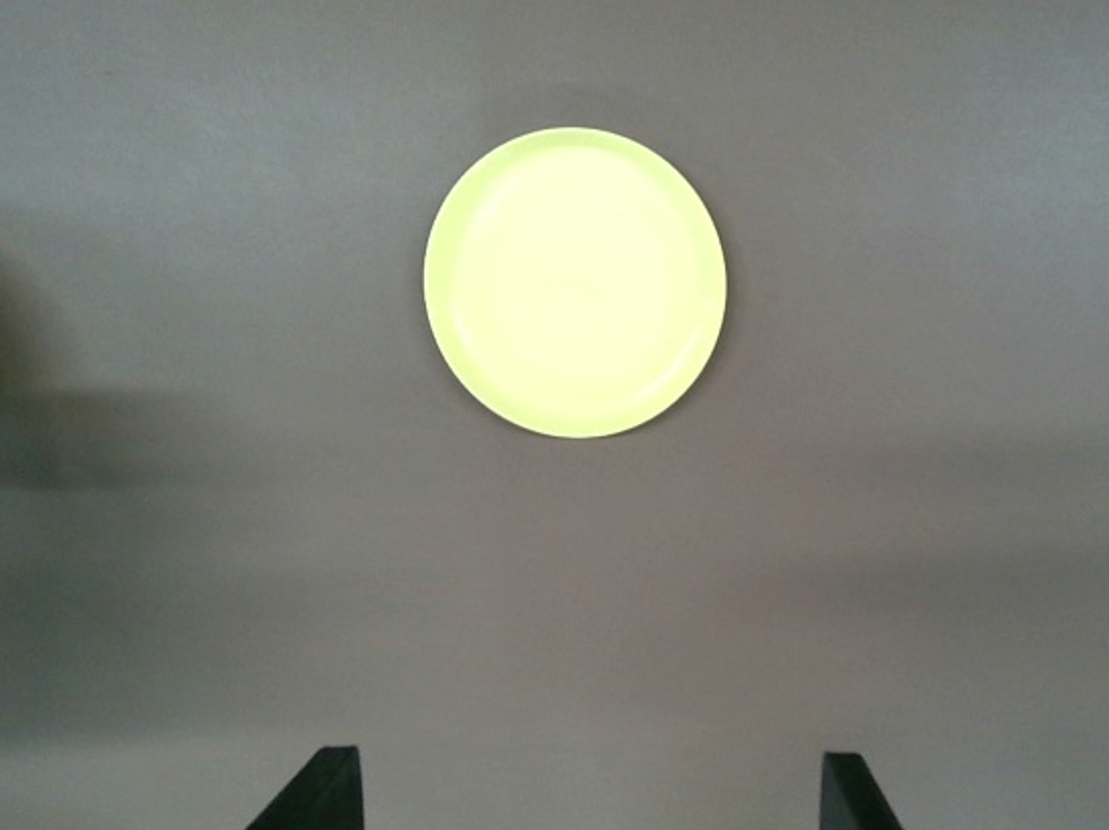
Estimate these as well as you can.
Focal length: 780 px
The true width of the yellow plate at (576,283) is 19 centimetres.
